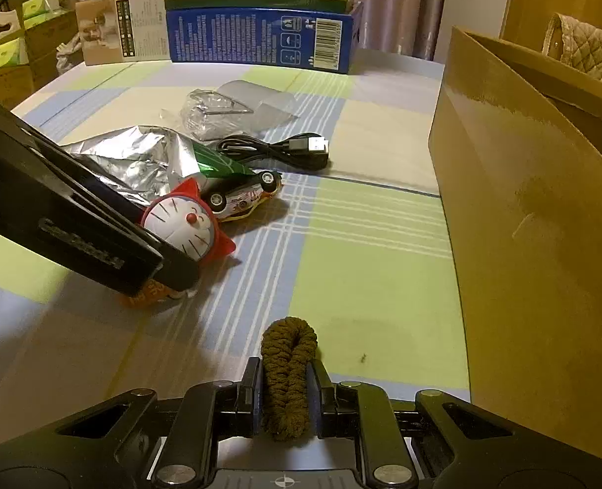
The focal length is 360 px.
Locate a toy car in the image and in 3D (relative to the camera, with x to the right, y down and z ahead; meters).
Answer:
[243, 195], at (-0.036, -0.031, 0.230)

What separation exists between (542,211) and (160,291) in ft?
0.605

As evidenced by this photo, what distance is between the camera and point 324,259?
0.228 meters

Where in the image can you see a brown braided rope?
(289, 373)

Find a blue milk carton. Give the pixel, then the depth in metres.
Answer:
[260, 37], 0.468 metres

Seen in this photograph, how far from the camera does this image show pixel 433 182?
30.3cm

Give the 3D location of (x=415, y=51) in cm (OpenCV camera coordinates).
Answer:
(45.2, -76.8, 126.7)

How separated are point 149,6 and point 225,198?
456 millimetres

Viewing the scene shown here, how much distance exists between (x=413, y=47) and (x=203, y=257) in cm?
141.6

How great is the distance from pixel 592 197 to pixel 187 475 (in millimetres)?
127

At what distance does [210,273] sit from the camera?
0.700 ft

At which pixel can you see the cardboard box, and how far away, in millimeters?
(556, 244), 108 millimeters

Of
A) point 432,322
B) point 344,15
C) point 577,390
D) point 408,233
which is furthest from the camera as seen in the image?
point 344,15

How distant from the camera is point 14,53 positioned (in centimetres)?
77.1

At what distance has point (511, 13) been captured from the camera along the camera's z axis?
19.48 inches

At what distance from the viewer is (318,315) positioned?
0.196 metres

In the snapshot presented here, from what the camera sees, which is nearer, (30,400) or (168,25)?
(30,400)

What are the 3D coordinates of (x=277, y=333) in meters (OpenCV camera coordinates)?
(-0.010, 0.036, 0.147)

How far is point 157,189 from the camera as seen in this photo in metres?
0.240

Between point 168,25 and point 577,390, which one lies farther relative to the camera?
point 168,25

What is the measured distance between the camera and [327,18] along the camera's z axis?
43.1 centimetres

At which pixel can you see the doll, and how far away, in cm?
[185, 227], 18.3 cm
